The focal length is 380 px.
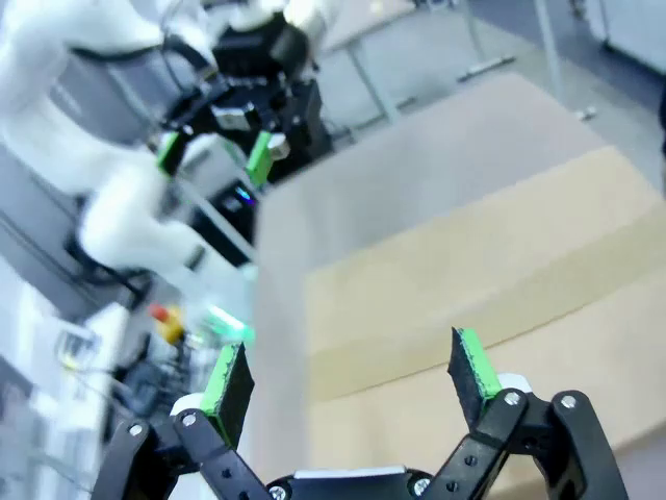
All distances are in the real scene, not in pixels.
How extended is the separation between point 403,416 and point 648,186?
28.4 centimetres

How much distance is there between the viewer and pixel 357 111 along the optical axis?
2.819 metres

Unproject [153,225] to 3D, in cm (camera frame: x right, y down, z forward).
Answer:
(-31.3, -6.0, 60.9)

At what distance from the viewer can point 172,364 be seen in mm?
804

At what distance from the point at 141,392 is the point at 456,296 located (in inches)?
31.17

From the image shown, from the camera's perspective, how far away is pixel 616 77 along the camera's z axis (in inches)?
64.59

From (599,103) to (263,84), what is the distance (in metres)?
2.141

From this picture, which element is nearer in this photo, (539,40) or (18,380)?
(18,380)

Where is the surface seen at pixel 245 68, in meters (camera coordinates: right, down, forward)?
(-0.081, -0.176, 0.312)

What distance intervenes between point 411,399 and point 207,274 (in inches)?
21.26

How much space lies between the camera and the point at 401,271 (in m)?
0.339

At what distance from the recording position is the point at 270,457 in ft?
1.341

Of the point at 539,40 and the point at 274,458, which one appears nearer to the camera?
the point at 274,458

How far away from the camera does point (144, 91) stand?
14.490ft

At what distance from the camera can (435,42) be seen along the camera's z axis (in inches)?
119.58

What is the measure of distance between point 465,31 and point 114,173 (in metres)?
3.411

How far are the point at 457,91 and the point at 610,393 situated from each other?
256.6 centimetres

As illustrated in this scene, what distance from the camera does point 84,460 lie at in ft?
2.030

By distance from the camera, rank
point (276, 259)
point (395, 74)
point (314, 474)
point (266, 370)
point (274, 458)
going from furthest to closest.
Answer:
point (395, 74) → point (276, 259) → point (266, 370) → point (274, 458) → point (314, 474)

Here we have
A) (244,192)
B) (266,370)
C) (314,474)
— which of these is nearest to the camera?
(314,474)

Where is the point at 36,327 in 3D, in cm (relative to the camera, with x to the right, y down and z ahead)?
(-74.8, 17.1, 73.9)

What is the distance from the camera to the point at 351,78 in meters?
3.317
